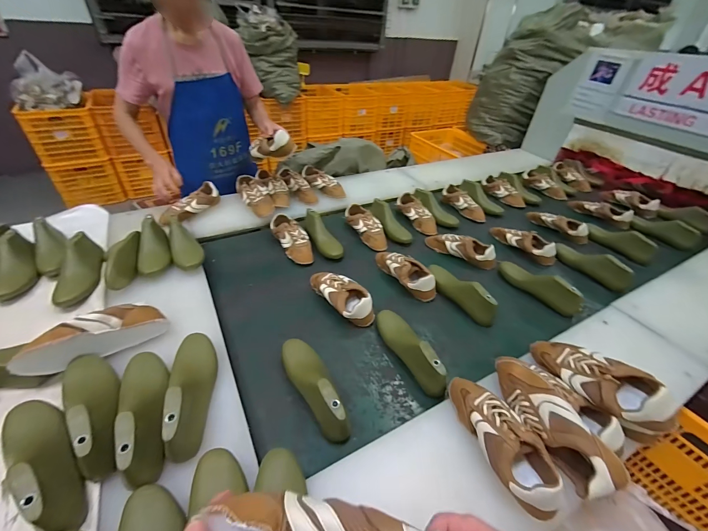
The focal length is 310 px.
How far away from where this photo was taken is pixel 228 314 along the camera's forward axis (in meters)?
0.827

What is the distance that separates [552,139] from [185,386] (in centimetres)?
218.1

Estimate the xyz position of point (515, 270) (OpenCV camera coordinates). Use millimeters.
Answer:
(531, 17, 1024)

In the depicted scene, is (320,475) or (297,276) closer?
(320,475)

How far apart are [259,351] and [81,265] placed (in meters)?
0.553

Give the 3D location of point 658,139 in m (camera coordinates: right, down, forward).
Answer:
(1.446, -0.600, 1.478)

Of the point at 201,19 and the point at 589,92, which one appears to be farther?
the point at 589,92

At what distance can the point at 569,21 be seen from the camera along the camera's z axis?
5.599 ft

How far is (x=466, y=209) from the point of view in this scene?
4.405 ft

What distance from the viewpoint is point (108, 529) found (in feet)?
1.522

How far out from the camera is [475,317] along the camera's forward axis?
893mm

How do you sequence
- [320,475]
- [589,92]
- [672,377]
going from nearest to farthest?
[320,475] → [672,377] → [589,92]

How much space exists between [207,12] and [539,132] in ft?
6.029

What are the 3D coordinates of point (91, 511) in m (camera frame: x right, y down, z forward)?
(-0.394, 0.371, 0.469)

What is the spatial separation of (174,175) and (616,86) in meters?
2.031

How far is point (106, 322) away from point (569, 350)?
971 millimetres

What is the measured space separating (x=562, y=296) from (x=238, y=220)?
1.092 m

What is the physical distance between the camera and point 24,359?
1.854 feet

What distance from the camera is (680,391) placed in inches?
29.00

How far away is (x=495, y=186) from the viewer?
1.509 metres

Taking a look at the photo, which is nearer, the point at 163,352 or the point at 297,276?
the point at 163,352

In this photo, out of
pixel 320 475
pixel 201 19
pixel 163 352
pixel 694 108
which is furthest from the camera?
pixel 694 108

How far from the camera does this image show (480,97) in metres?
2.138
